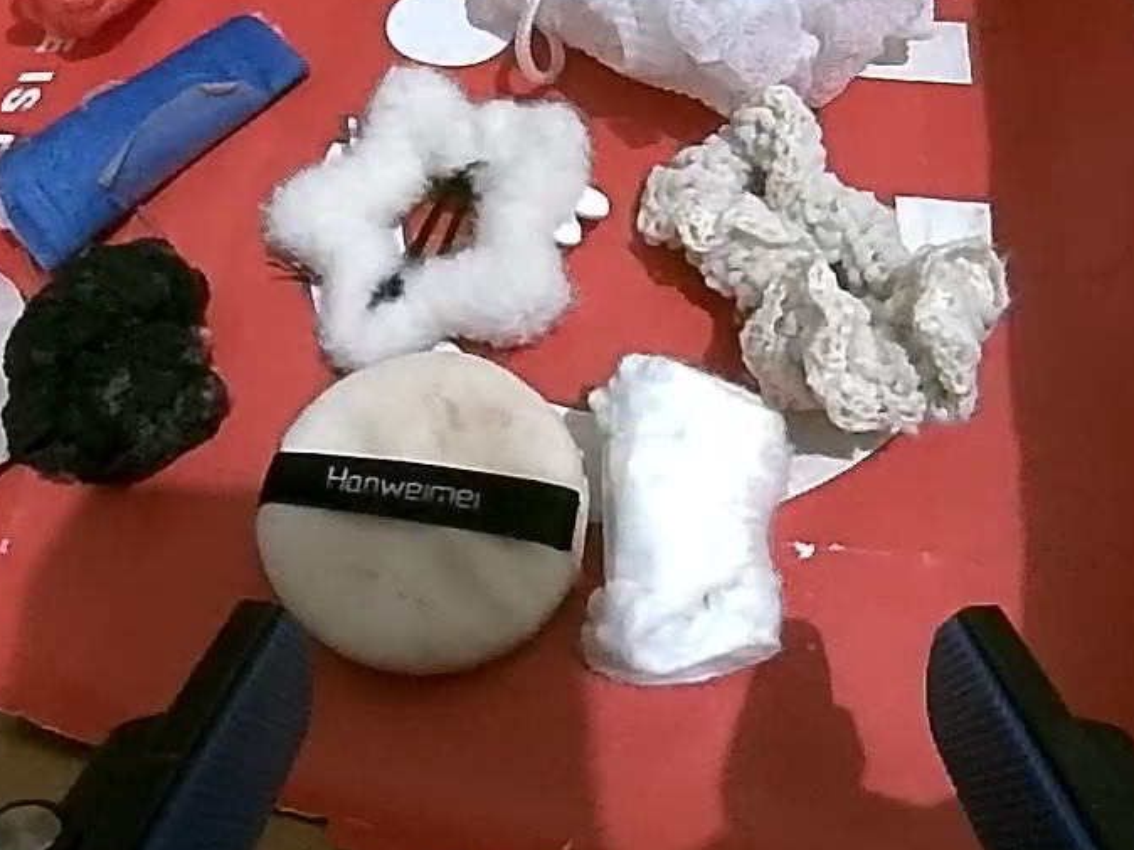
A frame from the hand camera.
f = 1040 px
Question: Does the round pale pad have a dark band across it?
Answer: Yes, it does.

Question: Distance of the thing at pixel (820, 271) relative to the white star scrunchie at pixel (436, 234)?
Answer: 3.0 inches

Question: Give an estimate of the distance between the black pompom at pixel (110, 371) and the cotton wad at pixel (678, 524).
Answer: 3.9 inches

Question: The white star scrunchie at pixel (436, 234) or the black pompom at pixel (110, 371): which one is farther away from the camera?
Answer: The white star scrunchie

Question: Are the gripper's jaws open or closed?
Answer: They are open.

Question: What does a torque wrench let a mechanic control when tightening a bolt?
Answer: It lets the mechanic control how much twisting force is applied to the bolt.

Question: Width across the cotton wad at pixel (678, 524), please.
Answer: 1.0 inches

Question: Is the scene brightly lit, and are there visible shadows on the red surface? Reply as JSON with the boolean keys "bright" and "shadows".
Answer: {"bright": true, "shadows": true}

